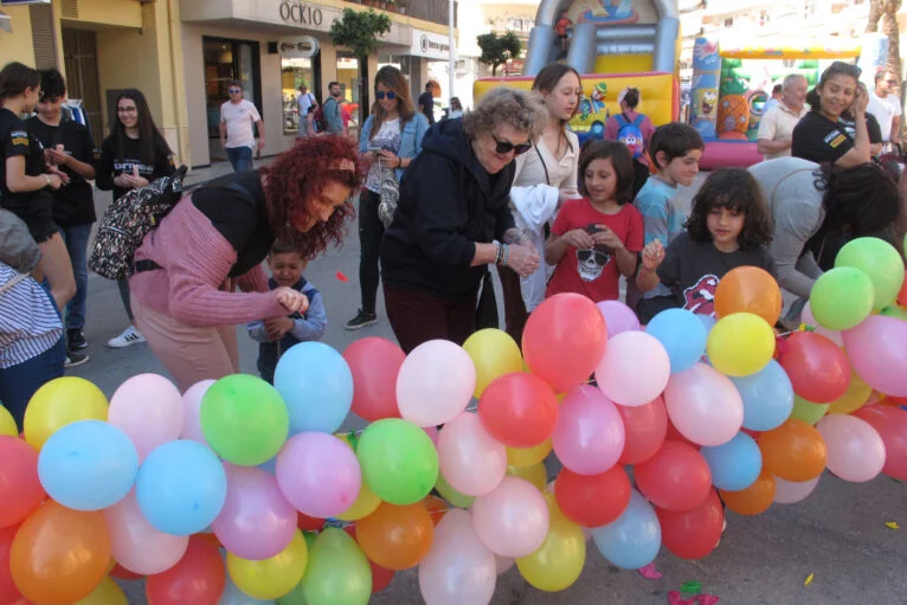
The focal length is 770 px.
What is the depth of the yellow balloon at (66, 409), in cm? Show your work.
Opposite edges: (23, 434), (106, 397)
True size ≈ 23.0 cm
Size in pixels = √((106 − 23)² + (434 − 397)²) = 91 px
Distance from the camera = focal length × true size / size in pixels = 770 × 23.0 / 91 = 194.6 cm
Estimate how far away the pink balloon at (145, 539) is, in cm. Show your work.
Opposite edges: (105, 510), (172, 567)
True size ≈ 20.8 cm
Size in pixels = √((172 − 105)² + (567 − 510)²) = 88 px
Distance from the camera = focal length × true size / size in pixels = 770 × 20.8 / 88 = 182.0 cm
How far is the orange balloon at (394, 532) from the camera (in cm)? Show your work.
Opposite edges: (355, 536), (433, 536)
True size ≈ 20.9 cm
Size in pixels = 433 − 355 = 78 px
Distance from the camera = focal length × true size / size in pixels = 770 × 20.9 / 78 = 206.3 cm
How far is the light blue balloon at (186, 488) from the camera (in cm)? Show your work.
Opposite edges: (180, 439), (180, 536)
True size ≈ 21.9 cm
Size in pixels = 536 − 439 = 97 px
Distance from the camera = focal length × true size / size in pixels = 770 × 21.9 / 97 = 173.8 cm
